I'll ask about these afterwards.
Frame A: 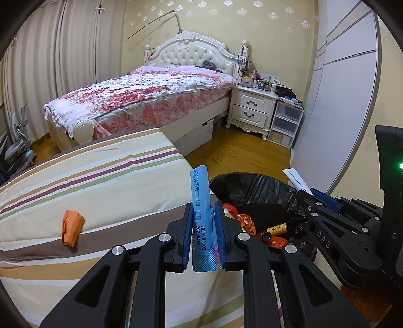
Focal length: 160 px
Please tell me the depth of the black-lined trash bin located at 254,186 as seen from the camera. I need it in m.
0.372 meters
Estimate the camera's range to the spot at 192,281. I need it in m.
0.126 meters
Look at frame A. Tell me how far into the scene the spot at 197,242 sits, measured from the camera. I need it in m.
0.104 meters
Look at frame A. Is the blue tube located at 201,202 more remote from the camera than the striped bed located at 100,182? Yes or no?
No
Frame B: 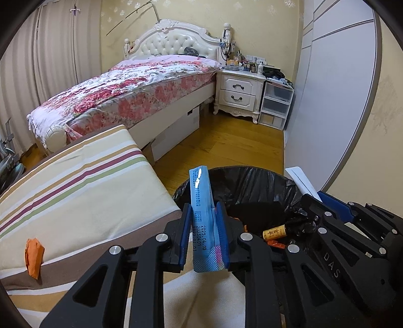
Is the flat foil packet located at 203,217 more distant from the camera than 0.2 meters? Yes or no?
No
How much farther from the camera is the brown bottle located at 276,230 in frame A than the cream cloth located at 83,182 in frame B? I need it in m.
0.138 meters
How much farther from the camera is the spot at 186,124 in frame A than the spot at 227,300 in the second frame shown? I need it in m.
1.044 meters
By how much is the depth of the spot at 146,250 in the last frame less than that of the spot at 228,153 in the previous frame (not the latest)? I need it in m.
1.376 meters
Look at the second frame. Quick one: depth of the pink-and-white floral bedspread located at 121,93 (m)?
0.616 meters
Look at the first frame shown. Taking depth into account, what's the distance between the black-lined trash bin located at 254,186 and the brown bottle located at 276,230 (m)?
0.121 meters
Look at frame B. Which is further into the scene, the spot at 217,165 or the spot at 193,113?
The spot at 193,113
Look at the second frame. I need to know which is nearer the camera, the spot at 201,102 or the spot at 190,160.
The spot at 190,160
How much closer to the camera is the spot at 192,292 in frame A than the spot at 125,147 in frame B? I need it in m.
0.119 meters
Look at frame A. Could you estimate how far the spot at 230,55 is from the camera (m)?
1.635 meters
